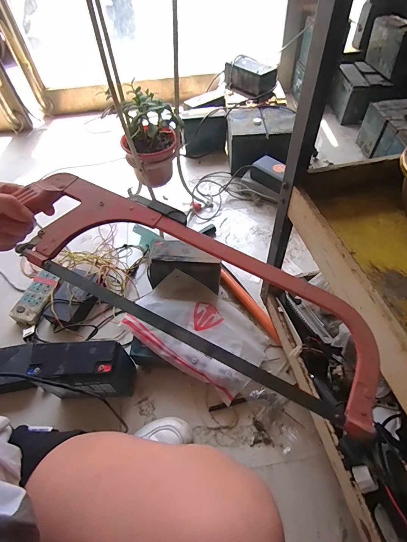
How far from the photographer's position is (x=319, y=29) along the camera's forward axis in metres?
0.31

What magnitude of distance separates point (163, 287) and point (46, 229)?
46.0 centimetres

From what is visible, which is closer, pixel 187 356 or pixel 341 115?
pixel 187 356

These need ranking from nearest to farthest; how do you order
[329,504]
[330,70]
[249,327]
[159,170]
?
[330,70] → [329,504] → [249,327] → [159,170]

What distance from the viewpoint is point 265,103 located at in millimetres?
1166

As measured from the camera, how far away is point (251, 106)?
1164mm

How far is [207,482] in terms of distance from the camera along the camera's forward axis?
0.857 ft

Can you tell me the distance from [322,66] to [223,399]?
61.7 cm

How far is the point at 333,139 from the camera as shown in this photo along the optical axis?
4.111ft

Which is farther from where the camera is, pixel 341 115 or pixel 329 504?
pixel 341 115

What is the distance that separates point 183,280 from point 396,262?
1.545 feet

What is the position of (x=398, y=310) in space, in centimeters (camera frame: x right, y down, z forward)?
(25.2, 5.1, 37.9)

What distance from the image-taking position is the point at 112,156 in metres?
1.58

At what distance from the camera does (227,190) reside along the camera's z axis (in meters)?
1.10

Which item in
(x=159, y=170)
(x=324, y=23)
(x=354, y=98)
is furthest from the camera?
(x=354, y=98)

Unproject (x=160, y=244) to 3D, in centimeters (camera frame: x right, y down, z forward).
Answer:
(-11.2, -6.9, 76.0)

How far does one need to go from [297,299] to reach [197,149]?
85.9 cm

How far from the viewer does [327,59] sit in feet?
1.07

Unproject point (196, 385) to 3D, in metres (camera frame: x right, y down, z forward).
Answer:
(-0.017, 0.273, 0.702)

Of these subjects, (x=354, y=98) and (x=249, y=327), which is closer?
(x=249, y=327)

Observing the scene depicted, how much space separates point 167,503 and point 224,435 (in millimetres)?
430

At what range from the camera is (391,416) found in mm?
499

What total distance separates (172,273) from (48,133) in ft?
3.87
